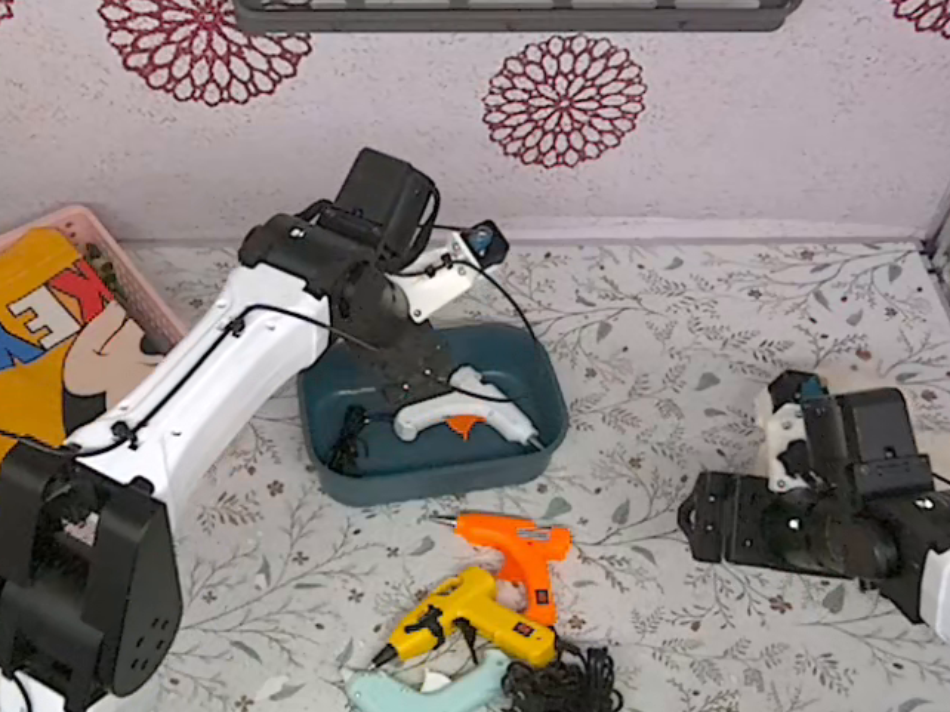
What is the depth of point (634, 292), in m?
1.205
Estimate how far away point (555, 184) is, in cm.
123.7
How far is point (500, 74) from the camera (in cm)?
112.9
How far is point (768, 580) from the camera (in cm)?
98.1
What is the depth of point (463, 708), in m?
0.889
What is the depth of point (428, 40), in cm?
110.1
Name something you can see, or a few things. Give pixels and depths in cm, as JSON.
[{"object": "black cord of white gun", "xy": [345, 461], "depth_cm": 102.6}, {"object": "orange hot glue gun", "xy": [527, 549], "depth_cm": 97.9}, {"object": "black bundled power cords", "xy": [567, 711], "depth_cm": 87.4}, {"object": "yellow hot glue gun", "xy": [468, 601], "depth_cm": 94.0}]
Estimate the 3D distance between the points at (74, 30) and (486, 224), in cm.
48.5
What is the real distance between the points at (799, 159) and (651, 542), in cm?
48.5
